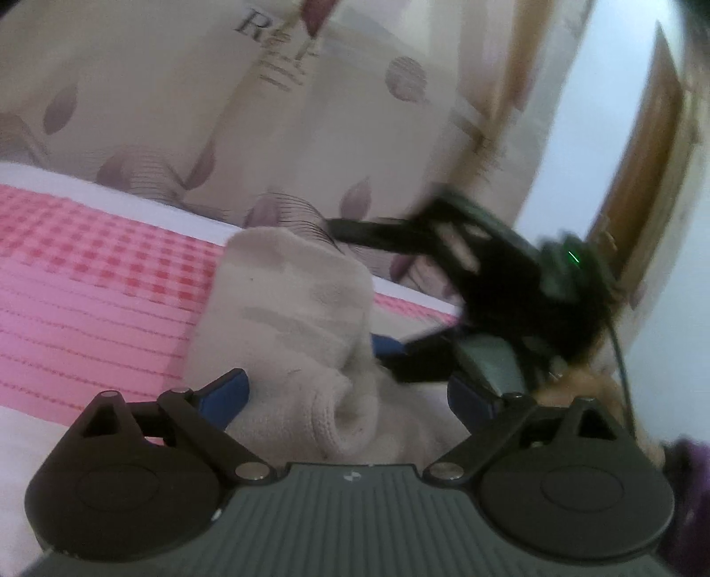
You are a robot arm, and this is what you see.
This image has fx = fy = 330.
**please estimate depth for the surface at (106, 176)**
Roughly 14.0 inches.

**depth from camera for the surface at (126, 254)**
Roughly 10.5 inches.

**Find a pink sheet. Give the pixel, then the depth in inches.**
(89, 275), 8.3 inches

